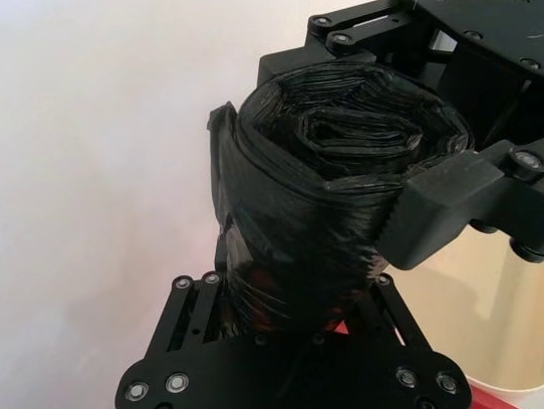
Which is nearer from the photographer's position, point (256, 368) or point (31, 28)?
point (256, 368)

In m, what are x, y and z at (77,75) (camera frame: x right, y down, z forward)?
(-0.091, -0.060, 0.182)

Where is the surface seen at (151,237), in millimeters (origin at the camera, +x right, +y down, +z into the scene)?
(-79, 22, 258)

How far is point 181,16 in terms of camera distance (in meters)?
0.221

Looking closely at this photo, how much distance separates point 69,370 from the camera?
23.3cm

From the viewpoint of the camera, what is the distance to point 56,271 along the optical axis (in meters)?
0.203

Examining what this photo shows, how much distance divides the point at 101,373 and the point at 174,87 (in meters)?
0.191

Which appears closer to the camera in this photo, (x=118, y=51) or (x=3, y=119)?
(x=3, y=119)

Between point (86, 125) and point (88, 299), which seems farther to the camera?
point (88, 299)

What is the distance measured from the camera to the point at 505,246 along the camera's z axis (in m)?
0.488

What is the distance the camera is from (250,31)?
0.277m

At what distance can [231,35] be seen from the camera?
26.2 centimetres

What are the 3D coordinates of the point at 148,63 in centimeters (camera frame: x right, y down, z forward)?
(-6.7, -7.6, 21.3)

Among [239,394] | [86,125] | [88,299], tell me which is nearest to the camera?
[239,394]

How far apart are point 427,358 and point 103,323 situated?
0.203 m

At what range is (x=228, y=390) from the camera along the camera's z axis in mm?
106

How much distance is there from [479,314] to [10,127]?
1.461ft

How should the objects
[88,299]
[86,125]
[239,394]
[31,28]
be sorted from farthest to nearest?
[88,299] > [86,125] > [31,28] > [239,394]

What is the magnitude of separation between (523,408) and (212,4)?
41.9 centimetres

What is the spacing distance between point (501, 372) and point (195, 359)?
0.368m

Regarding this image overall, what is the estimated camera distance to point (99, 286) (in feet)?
0.763

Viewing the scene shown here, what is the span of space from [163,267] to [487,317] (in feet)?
1.130

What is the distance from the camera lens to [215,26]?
24.6cm
